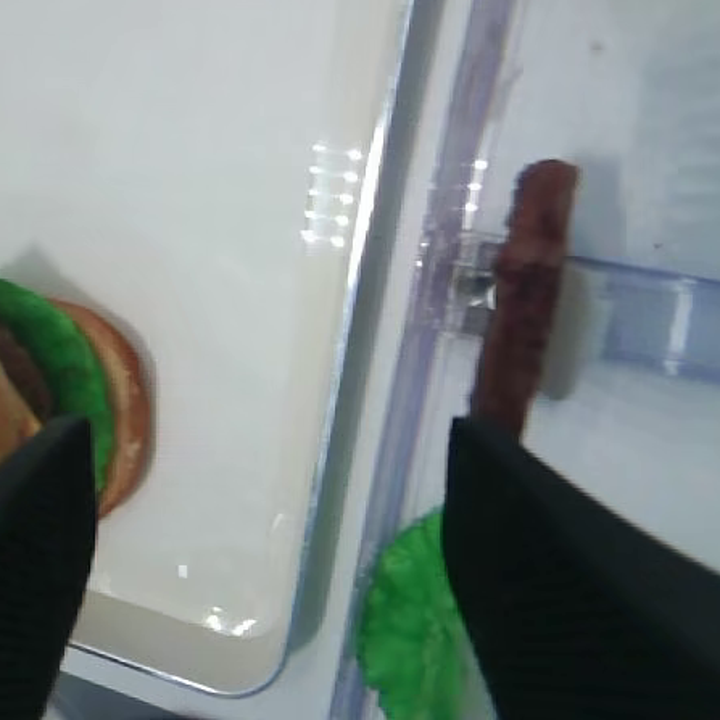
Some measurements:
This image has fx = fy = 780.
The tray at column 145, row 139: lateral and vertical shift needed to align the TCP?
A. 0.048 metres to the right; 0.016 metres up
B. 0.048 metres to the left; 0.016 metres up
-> B. 0.048 metres to the left; 0.016 metres up
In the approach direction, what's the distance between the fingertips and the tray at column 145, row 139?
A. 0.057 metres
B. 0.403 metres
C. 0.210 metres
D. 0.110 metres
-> C. 0.210 metres
